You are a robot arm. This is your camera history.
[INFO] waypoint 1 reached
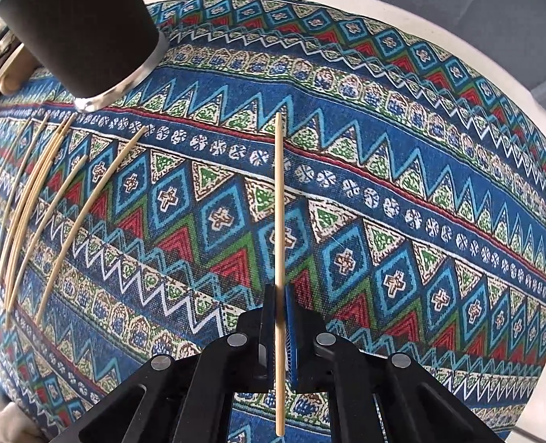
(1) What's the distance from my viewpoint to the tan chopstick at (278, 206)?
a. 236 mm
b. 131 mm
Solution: b.
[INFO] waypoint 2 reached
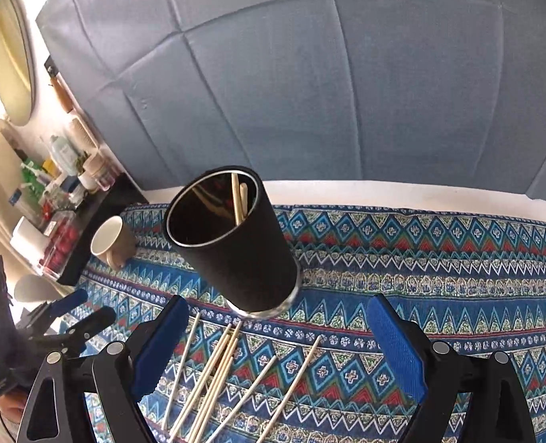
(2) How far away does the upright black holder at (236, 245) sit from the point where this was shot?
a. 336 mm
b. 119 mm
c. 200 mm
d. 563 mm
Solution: c.
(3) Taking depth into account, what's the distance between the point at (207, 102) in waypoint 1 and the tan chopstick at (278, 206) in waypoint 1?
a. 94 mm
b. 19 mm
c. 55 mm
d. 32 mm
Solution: a.
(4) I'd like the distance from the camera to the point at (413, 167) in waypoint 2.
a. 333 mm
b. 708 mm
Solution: a.
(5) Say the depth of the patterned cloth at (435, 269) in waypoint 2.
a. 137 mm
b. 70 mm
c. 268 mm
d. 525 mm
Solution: c.
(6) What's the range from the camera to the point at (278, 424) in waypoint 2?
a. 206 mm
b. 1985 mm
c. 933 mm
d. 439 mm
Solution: a.
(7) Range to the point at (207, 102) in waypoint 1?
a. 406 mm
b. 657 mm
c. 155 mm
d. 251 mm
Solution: c.
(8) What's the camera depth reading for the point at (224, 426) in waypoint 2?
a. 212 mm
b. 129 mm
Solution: a.
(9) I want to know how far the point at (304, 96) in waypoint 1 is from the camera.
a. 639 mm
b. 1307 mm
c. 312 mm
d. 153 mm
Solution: d.
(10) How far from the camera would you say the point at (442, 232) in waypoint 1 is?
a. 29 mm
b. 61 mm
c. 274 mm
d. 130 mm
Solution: d.
